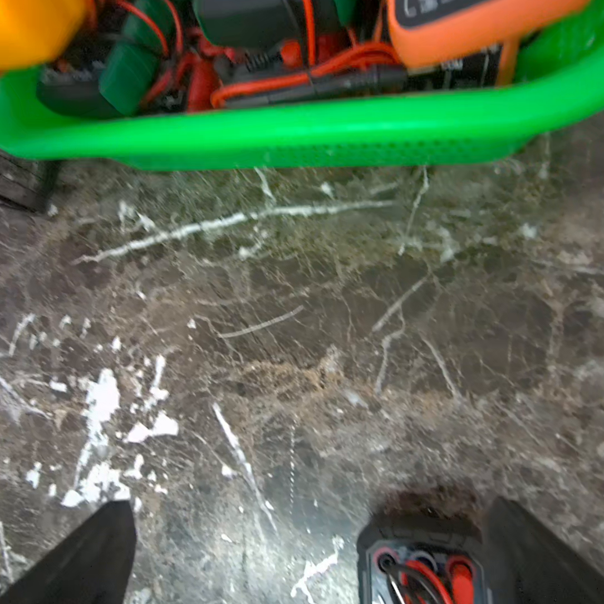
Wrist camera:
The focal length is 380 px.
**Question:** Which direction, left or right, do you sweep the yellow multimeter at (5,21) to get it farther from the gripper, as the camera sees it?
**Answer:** Left.

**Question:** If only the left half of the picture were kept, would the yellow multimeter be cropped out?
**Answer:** No.

